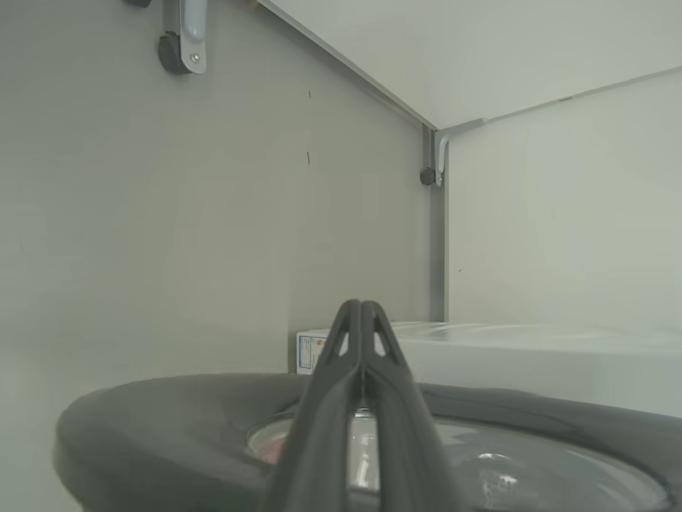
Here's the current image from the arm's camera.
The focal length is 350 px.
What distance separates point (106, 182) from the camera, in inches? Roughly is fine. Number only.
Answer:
18
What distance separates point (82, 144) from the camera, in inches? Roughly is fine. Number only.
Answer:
17
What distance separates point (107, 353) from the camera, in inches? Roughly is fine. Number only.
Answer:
17
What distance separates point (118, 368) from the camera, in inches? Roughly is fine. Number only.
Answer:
17
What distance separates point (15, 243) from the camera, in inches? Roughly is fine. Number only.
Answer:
15
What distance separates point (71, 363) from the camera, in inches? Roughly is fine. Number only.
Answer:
16
